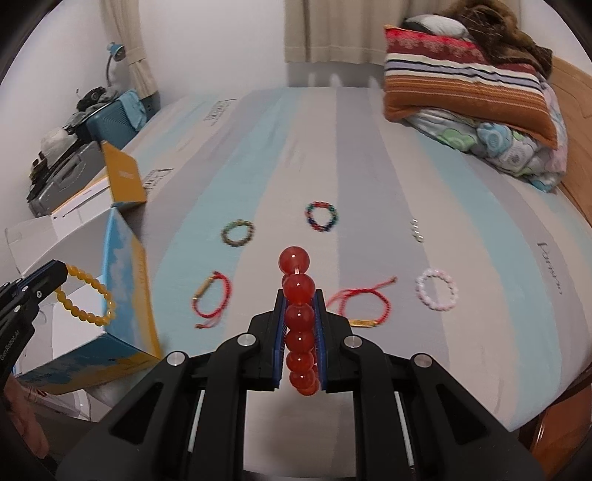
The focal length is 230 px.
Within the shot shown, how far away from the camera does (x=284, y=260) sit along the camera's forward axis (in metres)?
0.12

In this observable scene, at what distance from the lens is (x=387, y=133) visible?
26.23 inches

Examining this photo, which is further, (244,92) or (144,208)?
(244,92)

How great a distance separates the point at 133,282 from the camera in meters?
0.27

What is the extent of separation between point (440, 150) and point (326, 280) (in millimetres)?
626

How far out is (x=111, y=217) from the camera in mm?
263

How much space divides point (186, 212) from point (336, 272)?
1.092ft

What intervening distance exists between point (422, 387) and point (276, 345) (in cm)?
5.3

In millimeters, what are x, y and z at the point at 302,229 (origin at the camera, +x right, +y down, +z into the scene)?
(-1, -19, 387)

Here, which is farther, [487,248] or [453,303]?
[487,248]

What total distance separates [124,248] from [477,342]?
0.56 m

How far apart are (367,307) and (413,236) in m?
0.17

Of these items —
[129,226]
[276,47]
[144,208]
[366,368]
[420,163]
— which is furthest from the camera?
[276,47]

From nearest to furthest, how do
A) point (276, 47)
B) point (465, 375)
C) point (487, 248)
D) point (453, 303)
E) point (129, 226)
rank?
point (465, 375) → point (453, 303) → point (487, 248) → point (129, 226) → point (276, 47)

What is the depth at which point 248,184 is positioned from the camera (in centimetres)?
49.1

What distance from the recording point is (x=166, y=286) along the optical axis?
12.60 inches

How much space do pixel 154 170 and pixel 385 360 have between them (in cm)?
78.6

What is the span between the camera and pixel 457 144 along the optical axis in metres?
0.61

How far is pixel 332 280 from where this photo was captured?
32.0cm

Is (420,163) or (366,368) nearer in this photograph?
(366,368)

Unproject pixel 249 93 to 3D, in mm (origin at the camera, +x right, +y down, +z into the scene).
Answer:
(-271, -751, 959)

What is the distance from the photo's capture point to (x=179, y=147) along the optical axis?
69.2cm

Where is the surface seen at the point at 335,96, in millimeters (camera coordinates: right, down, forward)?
(149, -649, 868)
